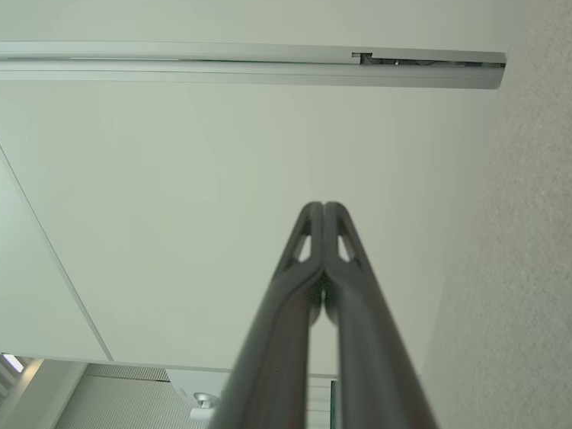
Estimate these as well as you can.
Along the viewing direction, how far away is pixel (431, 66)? Roughly 608mm.
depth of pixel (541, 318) Roughly 245mm.
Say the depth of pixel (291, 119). Roughly 716mm.
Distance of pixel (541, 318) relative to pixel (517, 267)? Roughly 48mm.
